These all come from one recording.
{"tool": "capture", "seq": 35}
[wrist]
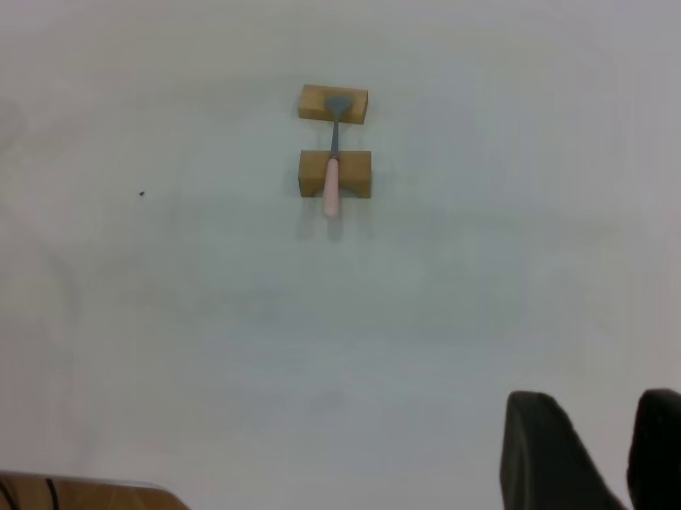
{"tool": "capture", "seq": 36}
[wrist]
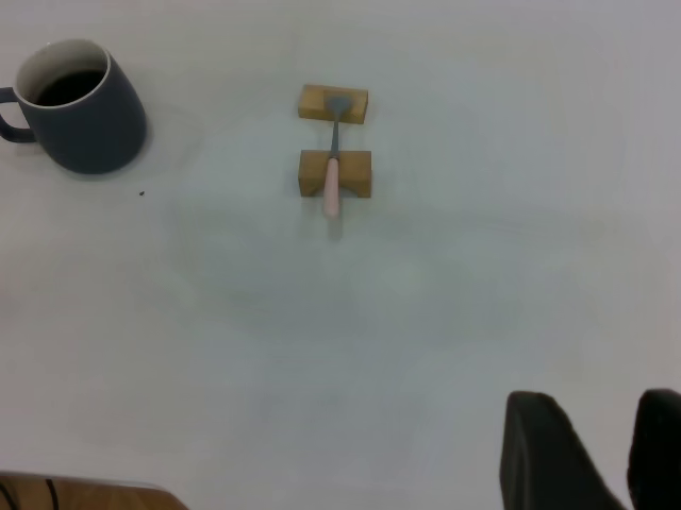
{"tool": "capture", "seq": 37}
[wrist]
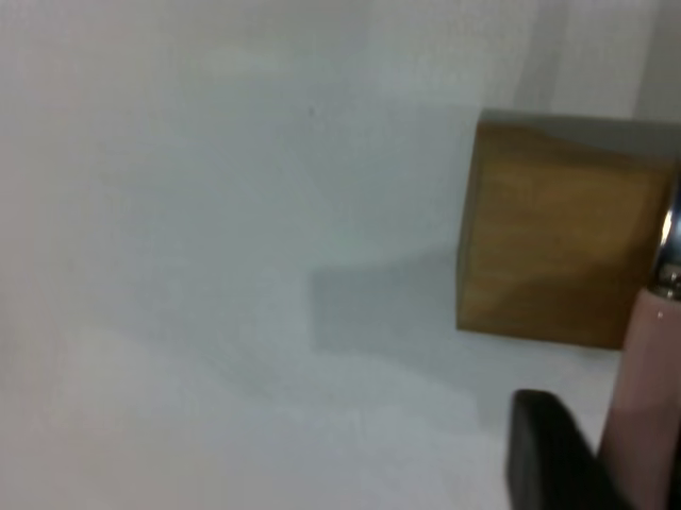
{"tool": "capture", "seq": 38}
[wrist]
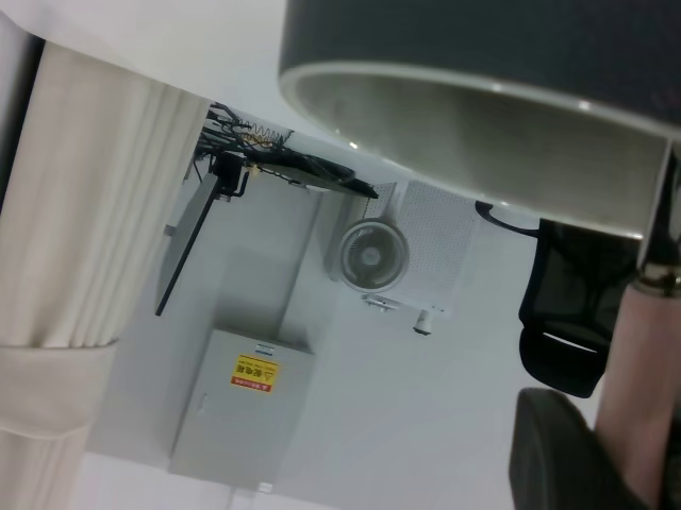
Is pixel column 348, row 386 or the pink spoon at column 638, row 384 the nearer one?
pink spoon at column 638, row 384
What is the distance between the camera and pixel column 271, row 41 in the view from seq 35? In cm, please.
63.4
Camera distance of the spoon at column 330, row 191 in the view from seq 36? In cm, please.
51.2
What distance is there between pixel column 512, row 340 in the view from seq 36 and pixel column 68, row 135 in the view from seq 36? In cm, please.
38.3
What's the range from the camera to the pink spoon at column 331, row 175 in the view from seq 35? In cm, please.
52.2
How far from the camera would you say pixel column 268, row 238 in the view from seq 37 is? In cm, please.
14.3
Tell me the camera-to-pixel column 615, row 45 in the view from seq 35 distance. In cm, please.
61.9
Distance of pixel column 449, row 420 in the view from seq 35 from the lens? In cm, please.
46.1
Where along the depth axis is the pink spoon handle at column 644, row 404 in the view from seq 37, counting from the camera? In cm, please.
10.7
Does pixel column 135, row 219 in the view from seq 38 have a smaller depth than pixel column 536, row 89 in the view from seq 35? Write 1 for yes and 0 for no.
0
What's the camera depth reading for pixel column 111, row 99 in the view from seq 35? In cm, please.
60.7
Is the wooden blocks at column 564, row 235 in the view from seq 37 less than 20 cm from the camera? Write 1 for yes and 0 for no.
1
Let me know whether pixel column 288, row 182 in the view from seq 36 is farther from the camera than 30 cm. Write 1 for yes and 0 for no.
1
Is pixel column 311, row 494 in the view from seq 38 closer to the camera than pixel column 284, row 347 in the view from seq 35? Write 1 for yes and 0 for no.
0
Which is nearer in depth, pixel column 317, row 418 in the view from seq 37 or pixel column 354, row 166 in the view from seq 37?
pixel column 354, row 166 in the view from seq 37
